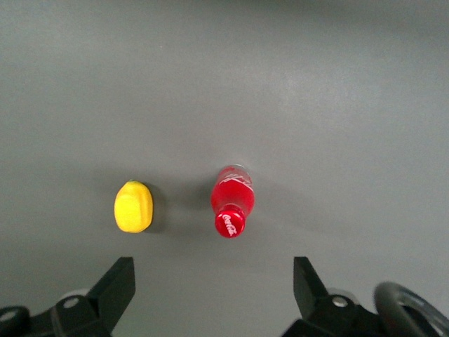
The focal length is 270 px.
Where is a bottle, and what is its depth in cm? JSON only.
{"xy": [233, 193], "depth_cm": 27.1}
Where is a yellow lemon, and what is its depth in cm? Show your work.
Location: (133, 206)
Opposite edges: (133, 180), (133, 232)
Apparent size = 232 - 180 = 52 px
Physical size ~ 7.6 cm
Distance from the camera = focal length * physical size / apparent size = 270 * 7.6 / 52 = 39.5 cm
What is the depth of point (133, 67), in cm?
39.0
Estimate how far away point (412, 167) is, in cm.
40.3
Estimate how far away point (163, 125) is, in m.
0.40
